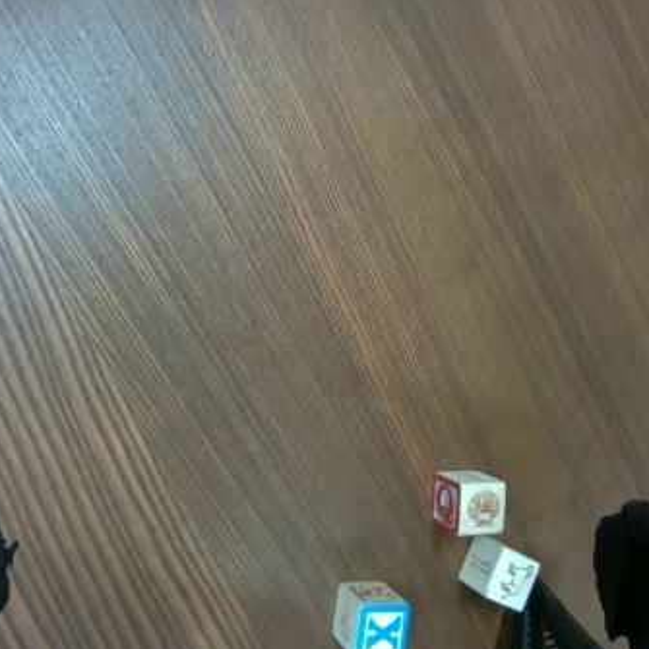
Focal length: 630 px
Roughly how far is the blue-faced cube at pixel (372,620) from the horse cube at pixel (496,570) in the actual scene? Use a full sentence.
The Euclidean distance from the blue-faced cube at pixel (372,620) to the horse cube at pixel (496,570) measures 7.9 cm.

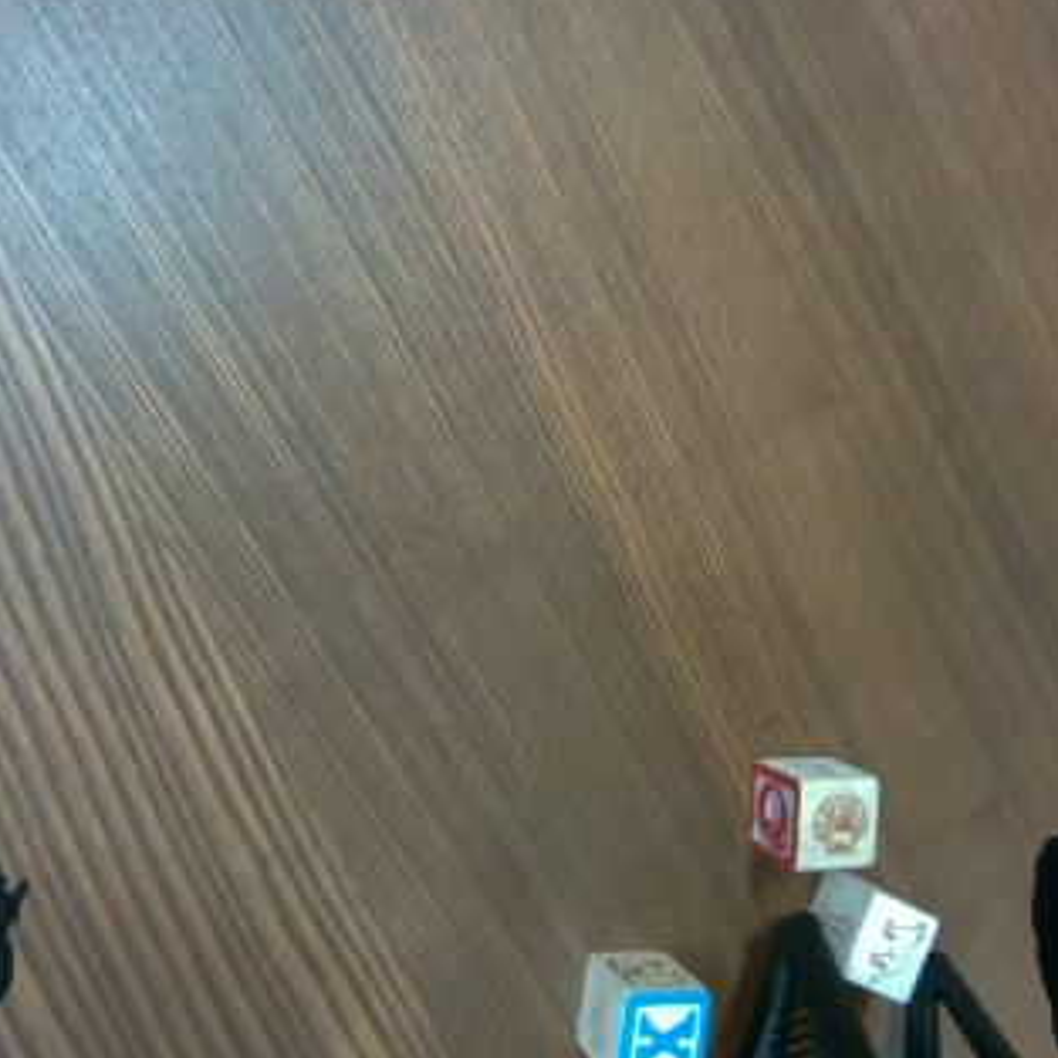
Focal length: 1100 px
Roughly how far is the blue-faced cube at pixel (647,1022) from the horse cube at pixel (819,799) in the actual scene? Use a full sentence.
The Euclidean distance from the blue-faced cube at pixel (647,1022) to the horse cube at pixel (819,799) measures 8.7 cm.

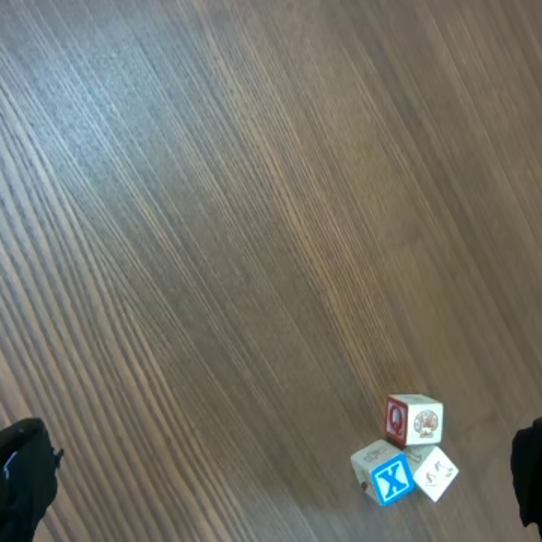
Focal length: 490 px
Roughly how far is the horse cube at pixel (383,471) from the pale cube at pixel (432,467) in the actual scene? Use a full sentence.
The Euclidean distance from the horse cube at pixel (383,471) to the pale cube at pixel (432,467) measures 4.2 cm.

